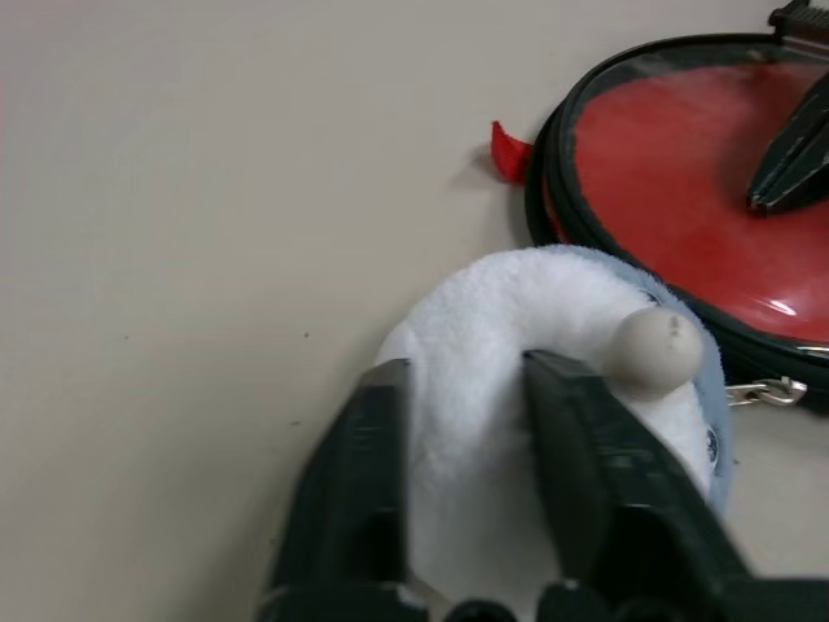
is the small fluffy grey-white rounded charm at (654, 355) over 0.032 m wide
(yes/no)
no

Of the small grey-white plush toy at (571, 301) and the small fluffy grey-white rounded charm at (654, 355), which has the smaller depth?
The small fluffy grey-white rounded charm is nearer the lens.

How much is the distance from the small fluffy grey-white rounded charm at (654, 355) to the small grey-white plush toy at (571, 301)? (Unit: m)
My estimate is 0.024 m.

